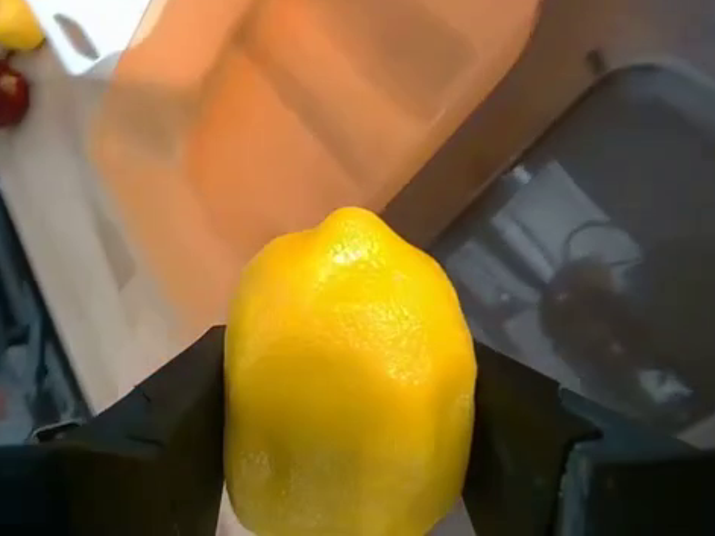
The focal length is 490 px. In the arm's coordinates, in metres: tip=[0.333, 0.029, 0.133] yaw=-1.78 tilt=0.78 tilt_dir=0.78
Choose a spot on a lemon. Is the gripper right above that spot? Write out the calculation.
Lemon: pixel (351, 368)
Spot straight below the gripper: (522, 316)
Offset right in the picture ~ 0.019 m (measured in the arm's xy plane; from this camera angle, the point appears left of the landing spot)
Offset up in the picture ~ 0.002 m
Picture right, in the arm's axes = (cos(yaw), sin(yaw)) = (cos(-1.78), sin(-1.78)) = (-0.208, -0.978)
Picture up, in the arm's axes = (-sin(yaw), cos(yaw)) = (0.978, -0.208)
Move = offset right * picture right + offset up * picture up = 0.019 * (-0.208, -0.978) + 0.002 * (0.978, -0.208) = (-0.002, -0.019) m
Target = tip + move = (0.333, 0.029) + (-0.002, -0.019) = (0.331, 0.010) m
Length of the move = sqrt((-0.002)**2 + (-0.019)**2) = 0.019 m
Lined up (within 0.02 m)? 0.019 < 0.02, so yes
